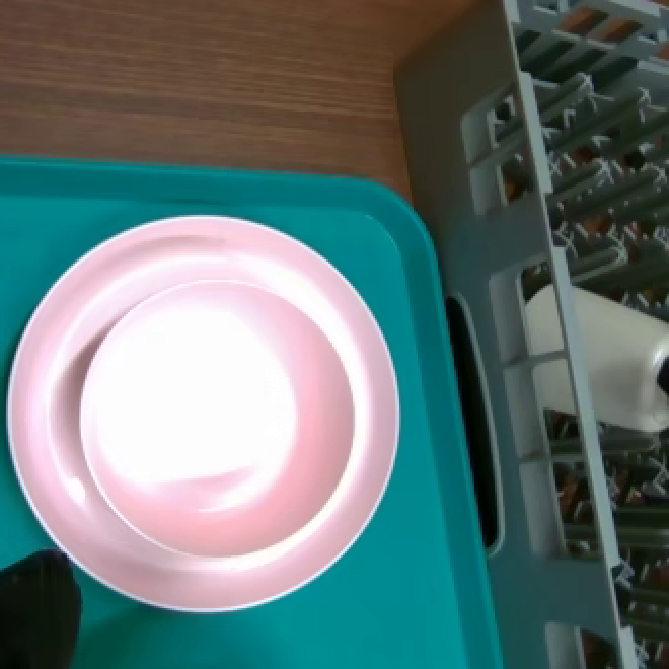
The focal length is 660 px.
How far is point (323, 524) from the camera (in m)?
0.335
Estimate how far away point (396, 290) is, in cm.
39.5
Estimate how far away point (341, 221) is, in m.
0.383
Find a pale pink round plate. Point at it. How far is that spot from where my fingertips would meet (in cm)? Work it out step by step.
Where the fingertips would meet: pixel (388, 587), depth ≈ 9.5 cm
Pale pink round plate: pixel (228, 414), depth ≈ 32.4 cm
Forward = object depth - fingertip depth = 32.4 - 9.5 = 22.9 cm
Right of the fingertips ≈ -8.1 cm
Down from the fingertips ≈ -0.4 cm
Distance = √(forward² + right² + down²) = √(22.9² + (-8.1)² + (-0.4)²) = 24.3 cm
